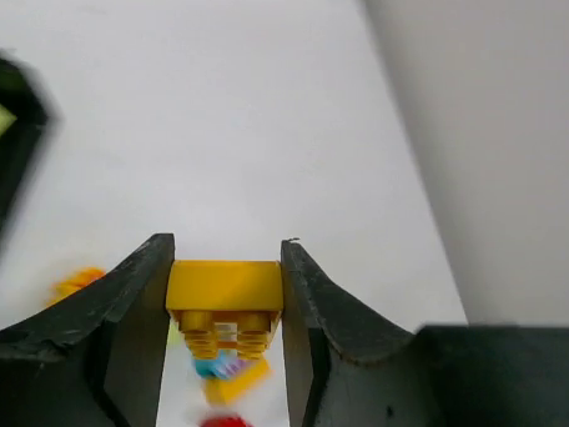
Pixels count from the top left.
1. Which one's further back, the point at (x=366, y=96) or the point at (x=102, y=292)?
The point at (x=366, y=96).
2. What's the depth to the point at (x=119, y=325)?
0.081 m.
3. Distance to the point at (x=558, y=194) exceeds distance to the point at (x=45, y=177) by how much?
0.334 m.
